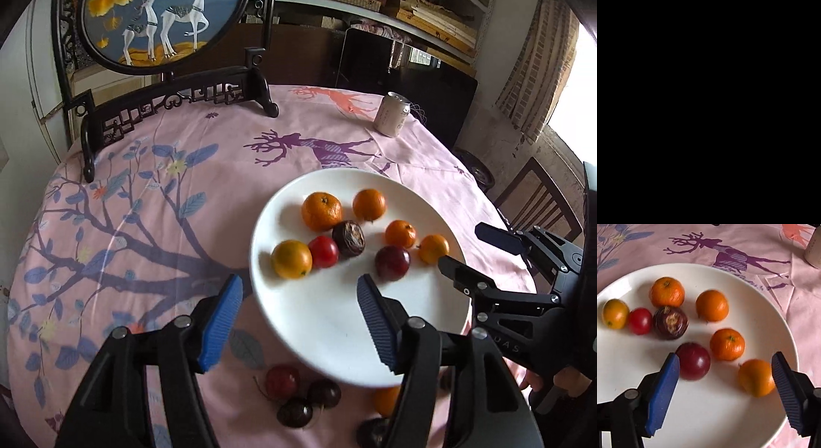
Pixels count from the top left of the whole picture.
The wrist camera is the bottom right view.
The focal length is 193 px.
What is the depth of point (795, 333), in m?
0.26
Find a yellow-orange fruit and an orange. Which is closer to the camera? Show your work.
Yellow-orange fruit: at (614, 313), depth: about 18.8 cm
Orange: at (712, 305), depth: about 21.9 cm
Depths: 18.8 < 21.9
Closer to the camera: yellow-orange fruit
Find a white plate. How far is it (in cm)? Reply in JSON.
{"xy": [704, 430], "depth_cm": 15.8}
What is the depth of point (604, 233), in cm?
34.9
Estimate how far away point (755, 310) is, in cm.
24.3
